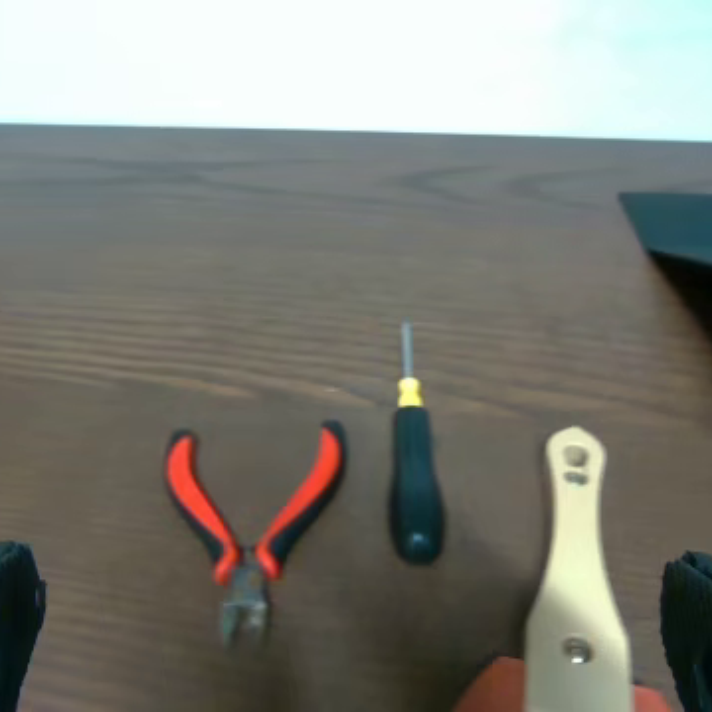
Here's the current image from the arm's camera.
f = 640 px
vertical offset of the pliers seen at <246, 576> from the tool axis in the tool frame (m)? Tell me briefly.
Move 0.117 m down.
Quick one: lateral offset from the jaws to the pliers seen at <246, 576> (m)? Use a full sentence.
The left/right gap between the gripper fingers and the pliers seen at <246, 576> measures 0.042 m left.
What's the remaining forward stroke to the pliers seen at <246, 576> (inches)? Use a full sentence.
The along-axis distance from the fingertips to the pliers seen at <246, 576> works out to 4.6 in.
